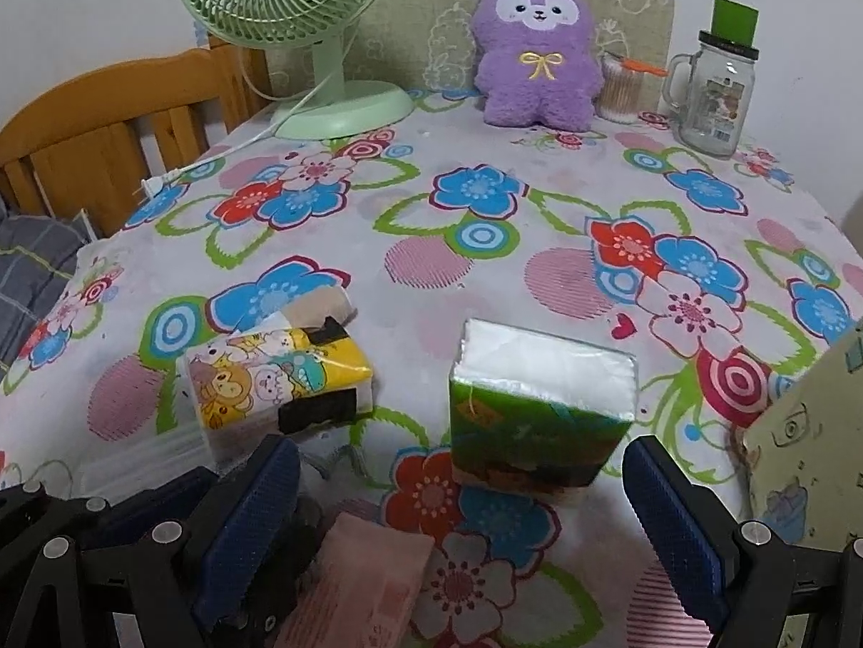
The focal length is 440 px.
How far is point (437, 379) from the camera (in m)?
0.207
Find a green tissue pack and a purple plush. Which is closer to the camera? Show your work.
Green tissue pack: at (540, 406), depth ≈ 11.5 cm
Purple plush: at (533, 26), depth ≈ 38.8 cm
Comparison: 11.5 < 38.8
Answer: green tissue pack
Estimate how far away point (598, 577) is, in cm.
13.9
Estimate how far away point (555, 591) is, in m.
0.137
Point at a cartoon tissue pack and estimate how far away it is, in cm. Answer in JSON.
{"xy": [255, 384], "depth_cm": 15.5}
